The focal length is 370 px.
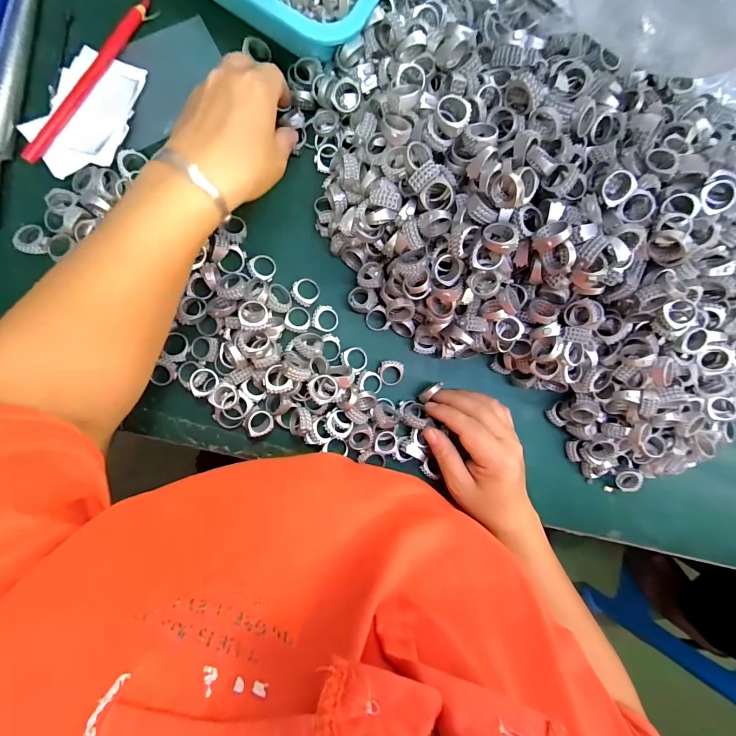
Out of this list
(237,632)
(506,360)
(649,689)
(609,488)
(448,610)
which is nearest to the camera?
(237,632)

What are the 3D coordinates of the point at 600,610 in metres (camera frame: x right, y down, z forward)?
(0.653, 0.681, 1.044)

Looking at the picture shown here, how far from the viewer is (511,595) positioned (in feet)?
0.775

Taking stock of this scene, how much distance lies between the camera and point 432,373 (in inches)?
14.35

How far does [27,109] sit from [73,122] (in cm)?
4.3

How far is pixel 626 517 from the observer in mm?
385

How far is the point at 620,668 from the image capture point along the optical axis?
311mm

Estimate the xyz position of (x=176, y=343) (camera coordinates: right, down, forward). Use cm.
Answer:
(-16.6, -2.1, 32.1)

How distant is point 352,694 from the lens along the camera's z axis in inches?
5.15

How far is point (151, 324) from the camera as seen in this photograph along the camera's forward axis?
24.5cm

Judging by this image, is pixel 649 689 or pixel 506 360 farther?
pixel 649 689

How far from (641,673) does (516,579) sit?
1.143 meters

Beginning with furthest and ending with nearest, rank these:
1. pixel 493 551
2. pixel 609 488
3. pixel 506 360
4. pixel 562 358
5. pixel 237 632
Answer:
pixel 609 488 > pixel 506 360 > pixel 562 358 > pixel 493 551 > pixel 237 632

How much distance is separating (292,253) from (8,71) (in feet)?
0.815

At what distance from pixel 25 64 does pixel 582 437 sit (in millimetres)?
572

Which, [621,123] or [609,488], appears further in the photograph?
[609,488]

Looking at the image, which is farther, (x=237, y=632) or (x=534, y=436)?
(x=534, y=436)

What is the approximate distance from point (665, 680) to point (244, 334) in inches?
51.14

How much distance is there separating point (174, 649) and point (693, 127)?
45.1 centimetres

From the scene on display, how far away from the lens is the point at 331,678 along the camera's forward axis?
0.430ft

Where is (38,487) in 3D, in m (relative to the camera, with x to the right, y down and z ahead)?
(-0.150, 0.054, 0.169)

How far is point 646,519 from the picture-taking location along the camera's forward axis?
1.285ft

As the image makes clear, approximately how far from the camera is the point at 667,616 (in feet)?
2.785
